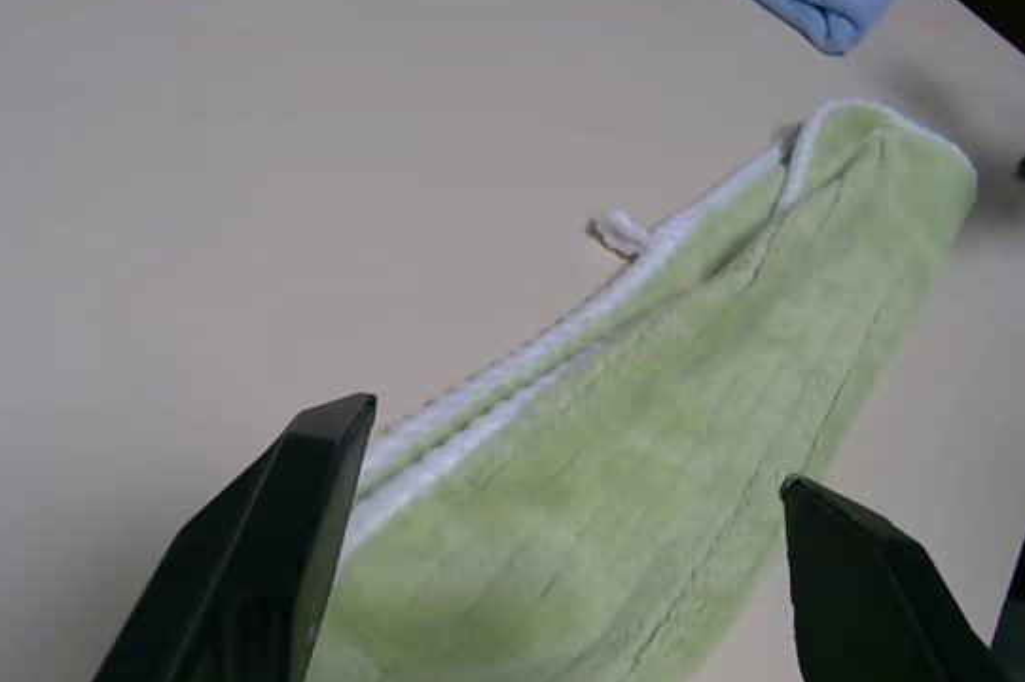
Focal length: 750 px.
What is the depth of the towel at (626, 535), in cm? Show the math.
Actual size: about 12.1 cm
Opposite edges: (425, 408), (741, 607)
Size in the image = sqrt((741 - 425)^2 + (607 - 408)^2) = 373 px
Depth = focal length * actual size / size in the image = 750 * 12.1 / 373 = 24.3 cm
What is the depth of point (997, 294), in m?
0.41
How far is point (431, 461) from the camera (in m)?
0.23
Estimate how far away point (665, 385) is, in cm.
27.2
